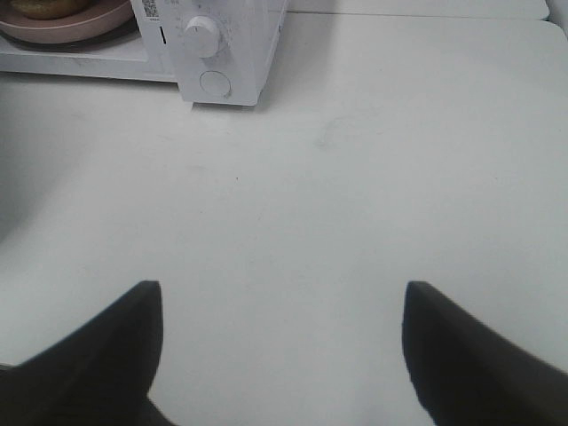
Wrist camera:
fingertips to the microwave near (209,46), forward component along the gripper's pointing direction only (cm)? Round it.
37
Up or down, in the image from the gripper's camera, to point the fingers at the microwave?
up
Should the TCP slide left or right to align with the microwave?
left
